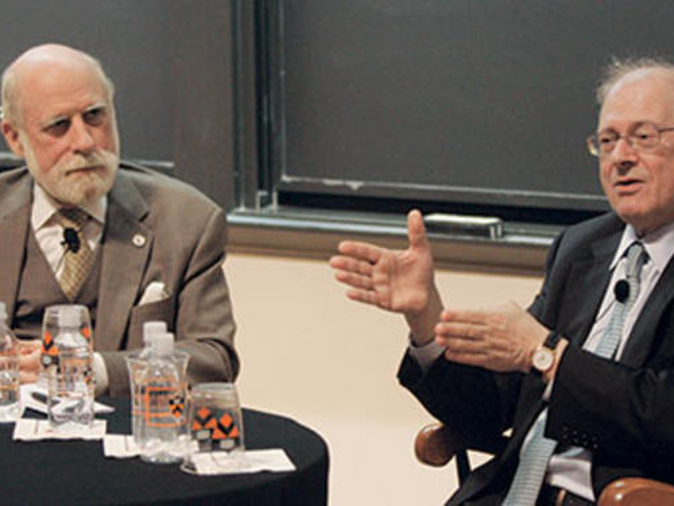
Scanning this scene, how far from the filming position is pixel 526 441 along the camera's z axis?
5.99m

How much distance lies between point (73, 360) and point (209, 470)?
908 millimetres

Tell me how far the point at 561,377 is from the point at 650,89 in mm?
735

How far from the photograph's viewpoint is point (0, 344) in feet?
19.2

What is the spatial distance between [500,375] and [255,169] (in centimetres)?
277

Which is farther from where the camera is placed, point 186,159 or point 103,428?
point 186,159

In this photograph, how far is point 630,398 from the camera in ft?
17.9

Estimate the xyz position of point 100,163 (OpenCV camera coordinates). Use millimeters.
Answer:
(-637, -239, 6793)

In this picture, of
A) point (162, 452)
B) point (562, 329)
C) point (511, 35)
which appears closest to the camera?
point (162, 452)

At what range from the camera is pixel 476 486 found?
6051 mm

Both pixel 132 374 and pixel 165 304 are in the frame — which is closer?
pixel 132 374

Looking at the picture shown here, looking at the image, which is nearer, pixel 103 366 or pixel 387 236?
pixel 103 366

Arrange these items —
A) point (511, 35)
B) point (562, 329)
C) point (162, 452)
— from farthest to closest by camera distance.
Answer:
point (511, 35), point (562, 329), point (162, 452)

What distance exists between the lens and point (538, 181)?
8216 mm

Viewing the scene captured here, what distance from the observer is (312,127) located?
28.7 feet

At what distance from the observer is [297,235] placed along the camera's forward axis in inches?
343

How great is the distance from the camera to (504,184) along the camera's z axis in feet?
27.3

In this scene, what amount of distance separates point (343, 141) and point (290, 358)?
81 cm

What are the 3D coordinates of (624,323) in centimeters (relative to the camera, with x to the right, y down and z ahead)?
(67, 16, 583)

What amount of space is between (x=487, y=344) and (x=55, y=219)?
1.83m

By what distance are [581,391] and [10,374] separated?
131 centimetres

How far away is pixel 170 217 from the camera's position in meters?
6.95

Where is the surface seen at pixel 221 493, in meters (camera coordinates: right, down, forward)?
(-0.22, 0.45, 4.71)
